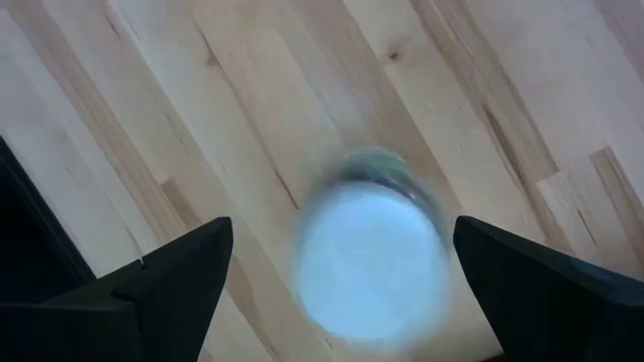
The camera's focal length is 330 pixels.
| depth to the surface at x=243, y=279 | 9.8 inches |
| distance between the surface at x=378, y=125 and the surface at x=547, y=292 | 6.0 inches |
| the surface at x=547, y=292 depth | 2.7 inches |
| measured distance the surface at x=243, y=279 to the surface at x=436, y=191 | 6.1 inches |
